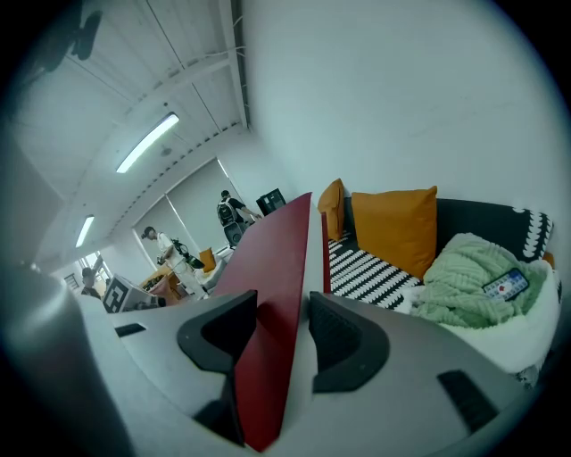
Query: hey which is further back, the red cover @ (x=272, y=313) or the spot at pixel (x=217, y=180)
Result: spot at pixel (x=217, y=180)
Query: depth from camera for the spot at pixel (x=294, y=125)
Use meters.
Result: 1.18
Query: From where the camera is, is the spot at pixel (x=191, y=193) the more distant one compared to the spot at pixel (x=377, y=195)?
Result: Yes.
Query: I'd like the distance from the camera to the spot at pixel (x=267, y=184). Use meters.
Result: 3.05
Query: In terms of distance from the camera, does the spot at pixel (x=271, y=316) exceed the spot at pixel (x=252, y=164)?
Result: No.
